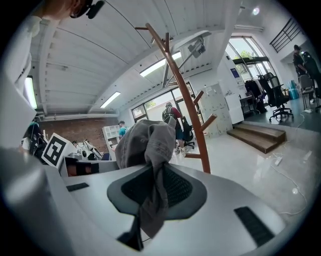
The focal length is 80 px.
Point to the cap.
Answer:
(146, 142)

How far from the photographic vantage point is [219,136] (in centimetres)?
231.0

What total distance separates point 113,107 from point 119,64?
286.6 centimetres

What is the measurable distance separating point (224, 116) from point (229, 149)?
1417 millimetres

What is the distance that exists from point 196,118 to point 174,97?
3578mm

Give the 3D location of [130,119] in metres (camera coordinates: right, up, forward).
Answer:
(-1.764, 0.432, 4.188)

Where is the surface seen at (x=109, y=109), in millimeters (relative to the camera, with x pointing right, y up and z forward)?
(-2906, 997, 3778)

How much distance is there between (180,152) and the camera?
2.286 m

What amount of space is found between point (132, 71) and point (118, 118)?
3.382 m

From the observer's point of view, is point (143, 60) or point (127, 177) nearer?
point (127, 177)

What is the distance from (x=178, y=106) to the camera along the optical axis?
350.2 cm

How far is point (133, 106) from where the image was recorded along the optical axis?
4.069 m

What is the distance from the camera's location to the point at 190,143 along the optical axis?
2603 millimetres

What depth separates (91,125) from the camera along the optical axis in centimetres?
301.1

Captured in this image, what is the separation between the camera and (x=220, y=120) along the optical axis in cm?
226.7

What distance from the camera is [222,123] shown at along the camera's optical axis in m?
2.252

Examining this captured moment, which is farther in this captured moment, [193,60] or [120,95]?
[120,95]

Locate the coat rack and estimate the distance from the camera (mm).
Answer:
(189,107), 277 mm

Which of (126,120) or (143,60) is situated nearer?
(143,60)
